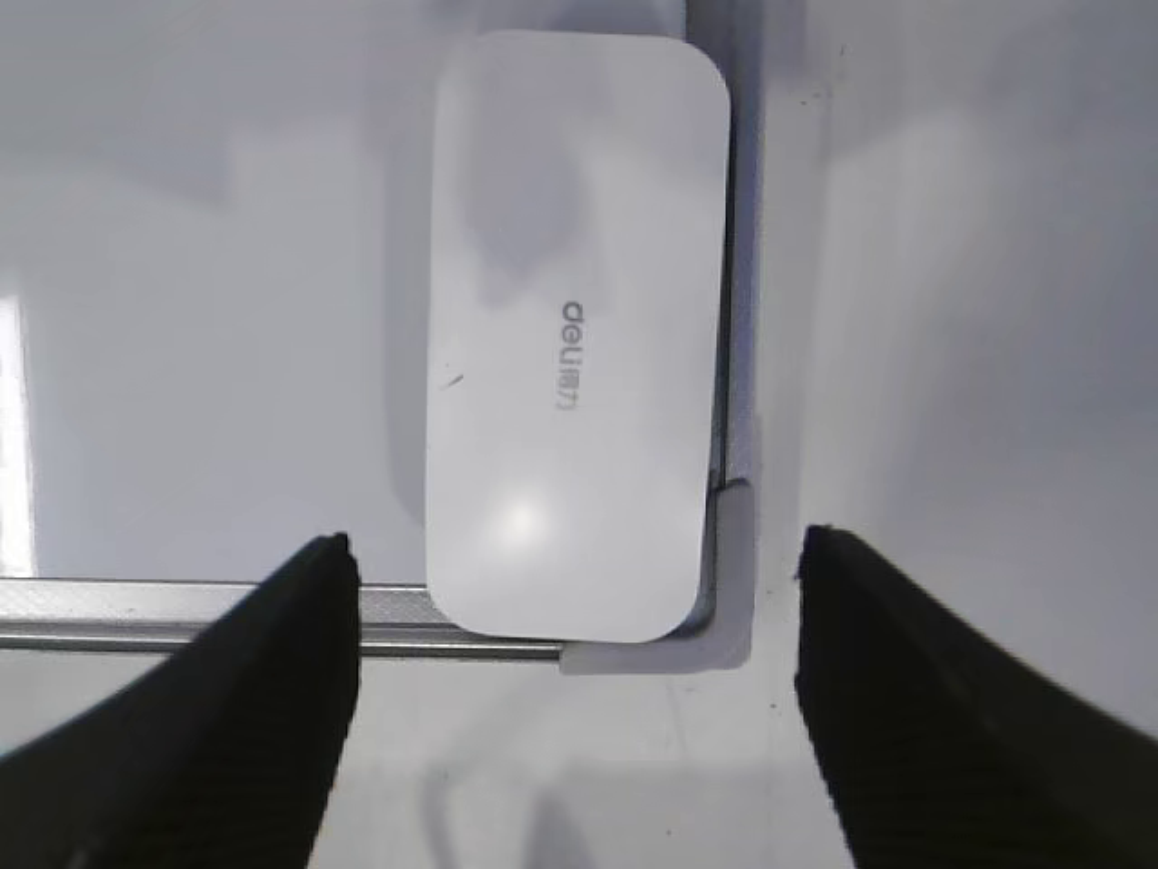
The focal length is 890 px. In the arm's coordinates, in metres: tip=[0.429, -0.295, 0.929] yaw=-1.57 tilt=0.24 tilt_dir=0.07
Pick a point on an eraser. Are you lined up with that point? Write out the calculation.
Eraser: at (576, 335)
Where the gripper would land: (573, 461)
Error right in the picture ~ 0.001 m
Error up in the picture ~ 0.027 m
Picture right, in the arm's axes = (cos(yaw), sin(yaw)) = (cos(-1.57), sin(-1.57)) = (0.001, -1.000)
Picture up, in the arm's axes = (-sin(yaw), cos(yaw)) = (1.000, 0.001)
Move = error right * picture right + error up * picture up = 0.001 * (0.001, -1.000) + 0.027 * (1.000, 0.001) = (0.027, -0.001) m
New position = tip + move = (0.429, -0.295) + (0.027, -0.001) = (0.456, -0.296) m
Length of the move = sqrt(0.027**2 + (-0.001)**2) = 0.027 m
Lined up (within 0.02 m)? 0.027 >= 0.02, so no
